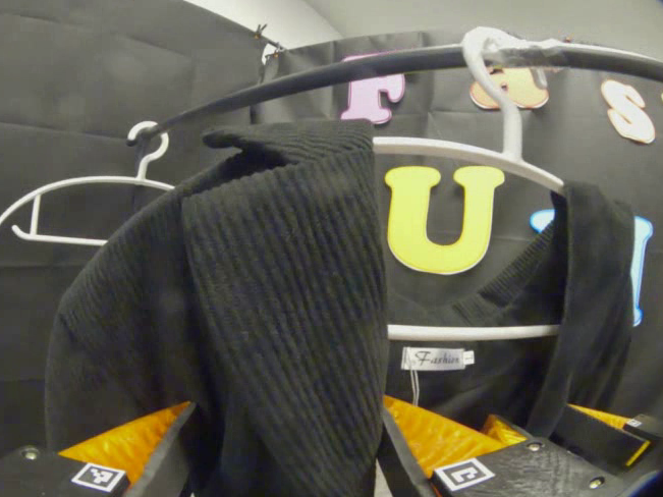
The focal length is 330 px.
**Question:** the depth at the spot at [312, 200]?
**Answer:** about 0.089 meters

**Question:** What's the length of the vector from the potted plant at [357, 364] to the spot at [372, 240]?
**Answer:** not in this picture

**Question:** the depth at the rail at [342, 68]?
**Answer:** about 0.212 meters

**Question:** For the spot at [544, 158] and the spot at [306, 141], which is farther from the camera?
**Answer:** the spot at [544, 158]

